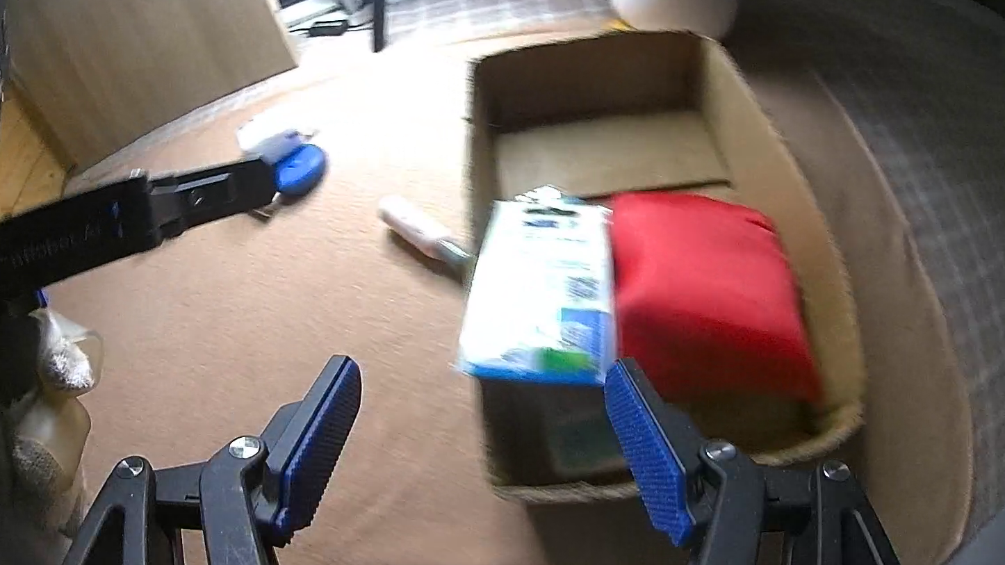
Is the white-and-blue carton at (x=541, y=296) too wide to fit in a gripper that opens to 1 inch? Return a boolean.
true
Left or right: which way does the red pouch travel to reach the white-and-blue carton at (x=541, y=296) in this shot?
left
